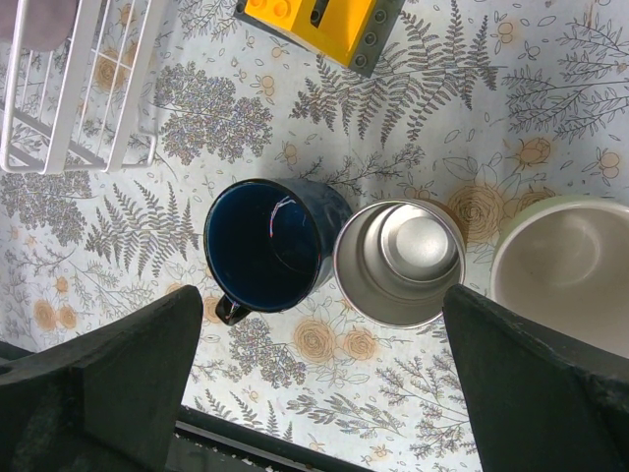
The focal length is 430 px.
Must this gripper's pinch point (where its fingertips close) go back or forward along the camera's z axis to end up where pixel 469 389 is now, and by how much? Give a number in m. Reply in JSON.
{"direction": "back", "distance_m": 0.026}

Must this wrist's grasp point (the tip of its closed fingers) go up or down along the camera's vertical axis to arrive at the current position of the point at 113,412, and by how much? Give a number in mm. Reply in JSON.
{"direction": "down", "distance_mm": 17}

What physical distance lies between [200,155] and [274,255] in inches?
4.67

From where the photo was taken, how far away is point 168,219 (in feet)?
1.37

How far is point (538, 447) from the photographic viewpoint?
0.08 m

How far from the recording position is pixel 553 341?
90mm

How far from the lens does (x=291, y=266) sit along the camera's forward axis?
1.178 feet

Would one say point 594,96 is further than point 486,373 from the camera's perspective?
Yes

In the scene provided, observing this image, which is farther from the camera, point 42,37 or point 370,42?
point 42,37

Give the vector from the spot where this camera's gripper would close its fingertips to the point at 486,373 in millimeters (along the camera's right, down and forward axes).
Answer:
(42, 16, -39)

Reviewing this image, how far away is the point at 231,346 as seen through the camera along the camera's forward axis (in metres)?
0.41

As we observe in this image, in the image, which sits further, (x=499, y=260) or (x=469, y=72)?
(x=469, y=72)

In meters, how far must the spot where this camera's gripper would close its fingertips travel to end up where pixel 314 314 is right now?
0.23

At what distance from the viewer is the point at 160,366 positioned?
0.371 ft

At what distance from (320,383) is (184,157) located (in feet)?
0.79

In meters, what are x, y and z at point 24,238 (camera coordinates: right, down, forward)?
(-0.348, 0.003, 0.514)

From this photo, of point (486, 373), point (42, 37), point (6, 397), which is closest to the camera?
point (6, 397)

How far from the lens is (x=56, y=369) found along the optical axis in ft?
0.25

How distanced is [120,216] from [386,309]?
30.9 cm

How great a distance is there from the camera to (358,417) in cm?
36.7

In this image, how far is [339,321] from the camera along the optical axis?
360 mm

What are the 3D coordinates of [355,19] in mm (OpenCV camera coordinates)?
(29, -154, 302)

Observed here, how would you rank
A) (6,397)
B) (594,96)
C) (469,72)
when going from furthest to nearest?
(469,72) → (594,96) → (6,397)

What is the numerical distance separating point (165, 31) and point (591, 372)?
1.382 ft

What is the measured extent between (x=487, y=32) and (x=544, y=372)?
0.889ft

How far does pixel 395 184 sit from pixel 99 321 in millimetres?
369

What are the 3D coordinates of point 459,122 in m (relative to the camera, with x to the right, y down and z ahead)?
(0.103, -0.080, 0.299)
